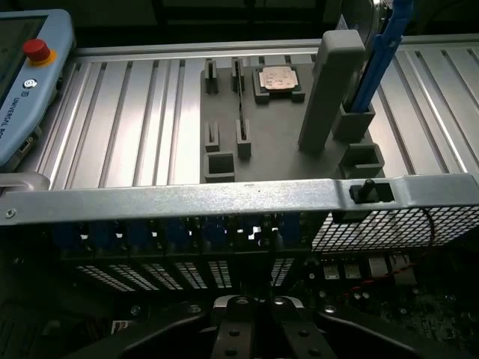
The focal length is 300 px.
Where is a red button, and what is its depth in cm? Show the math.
Location: (35, 48)
Endpoints: (30, 39), (42, 60)
Size in pixels = √((42 - 30)² + (60 - 39)²) = 24 px
Real size ≈ 3.1 cm
Distance = focal length · real size / size in pixels = 300 · 3.1 / 24 = 38.8 cm
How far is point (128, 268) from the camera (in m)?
0.19
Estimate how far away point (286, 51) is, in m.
0.46
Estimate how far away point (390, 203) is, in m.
0.14
